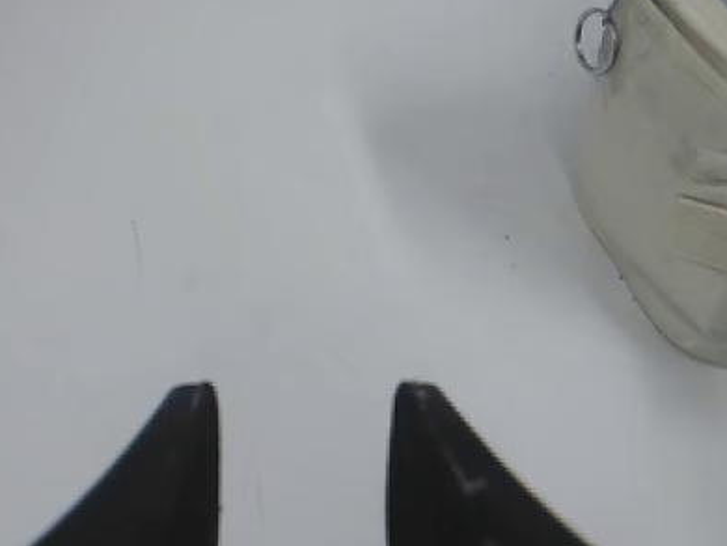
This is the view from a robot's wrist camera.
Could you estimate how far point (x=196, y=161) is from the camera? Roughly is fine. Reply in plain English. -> The distance from the camera to point (x=196, y=161) is 0.50 m.
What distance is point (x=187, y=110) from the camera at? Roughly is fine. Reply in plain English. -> Point (x=187, y=110) is at a depth of 0.53 m.
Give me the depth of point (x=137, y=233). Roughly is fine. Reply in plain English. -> Point (x=137, y=233) has a depth from the camera of 0.47 m.
